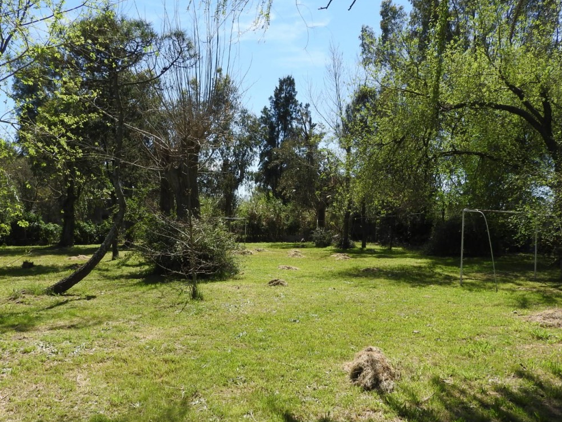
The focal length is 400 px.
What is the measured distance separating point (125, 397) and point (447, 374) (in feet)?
11.9

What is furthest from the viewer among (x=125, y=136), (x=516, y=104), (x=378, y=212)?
(x=378, y=212)

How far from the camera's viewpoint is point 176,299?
8.81 metres

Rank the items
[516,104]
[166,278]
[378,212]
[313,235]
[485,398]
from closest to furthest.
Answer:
[485,398] → [166,278] → [516,104] → [378,212] → [313,235]

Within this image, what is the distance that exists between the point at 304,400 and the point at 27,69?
5.51 m

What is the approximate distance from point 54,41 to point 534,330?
8.47 metres

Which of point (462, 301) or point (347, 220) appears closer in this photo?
point (462, 301)

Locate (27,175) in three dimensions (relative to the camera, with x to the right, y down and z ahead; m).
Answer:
(-18.68, -2.60, 28.87)

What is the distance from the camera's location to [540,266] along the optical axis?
17.1 m

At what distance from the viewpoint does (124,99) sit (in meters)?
16.2

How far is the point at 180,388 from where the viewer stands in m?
4.18

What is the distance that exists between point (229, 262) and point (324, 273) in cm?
363

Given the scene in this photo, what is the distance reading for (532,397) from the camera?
4.13 m

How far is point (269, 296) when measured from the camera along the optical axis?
30.8 feet

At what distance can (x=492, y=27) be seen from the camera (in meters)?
14.3

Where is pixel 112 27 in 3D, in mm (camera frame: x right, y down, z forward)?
(-5597, -6077, 13355)

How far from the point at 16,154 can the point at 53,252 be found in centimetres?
1684

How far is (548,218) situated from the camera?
1121 centimetres

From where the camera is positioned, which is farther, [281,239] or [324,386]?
[281,239]

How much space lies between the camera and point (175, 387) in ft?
13.8

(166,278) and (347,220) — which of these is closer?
(166,278)

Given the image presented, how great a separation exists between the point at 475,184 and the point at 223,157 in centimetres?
2133

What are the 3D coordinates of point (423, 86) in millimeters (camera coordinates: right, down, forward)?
(4890, -4243, 14186)
